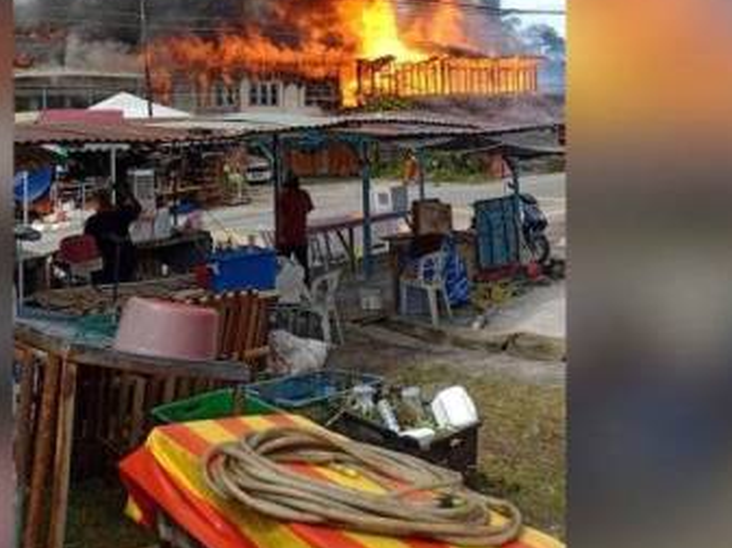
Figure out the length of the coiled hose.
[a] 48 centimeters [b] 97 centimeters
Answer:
[b] 97 centimeters
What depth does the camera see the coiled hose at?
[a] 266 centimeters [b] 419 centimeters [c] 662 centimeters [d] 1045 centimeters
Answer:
[b] 419 centimeters
